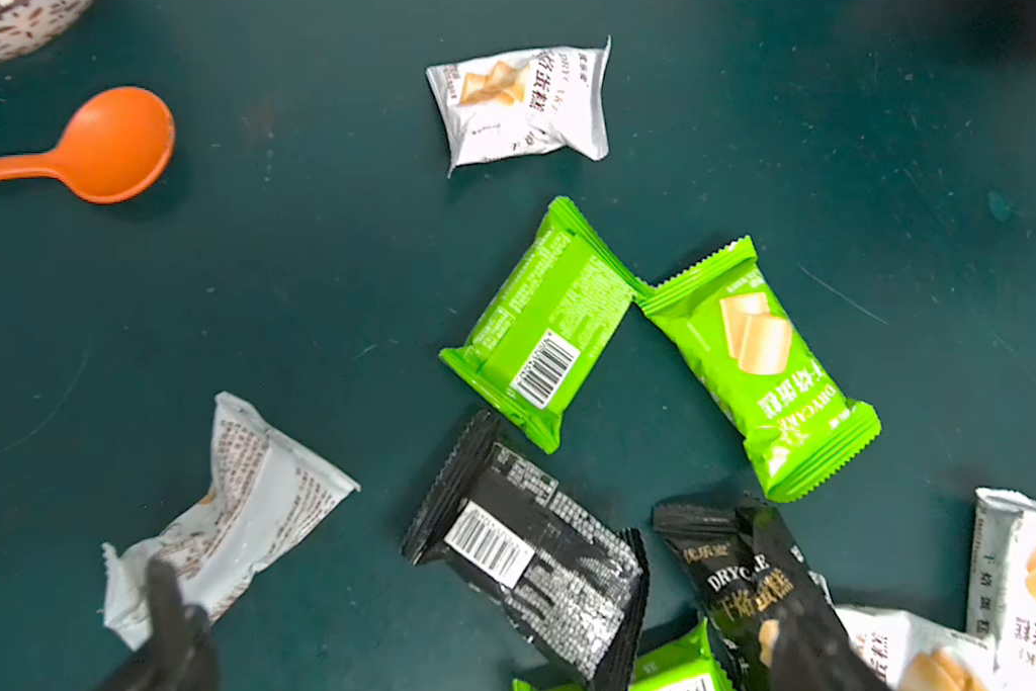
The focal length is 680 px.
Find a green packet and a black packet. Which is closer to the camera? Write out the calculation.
Green packet: pixel (714, 307), depth ≈ 26.4 cm
Black packet: pixel (499, 522), depth ≈ 22.0 cm
Comparison: 22.0 < 26.4
Answer: black packet
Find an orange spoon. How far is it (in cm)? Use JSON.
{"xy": [107, 160], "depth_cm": 24.2}
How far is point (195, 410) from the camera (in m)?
0.234
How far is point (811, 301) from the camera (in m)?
0.290
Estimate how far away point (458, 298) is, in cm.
26.3
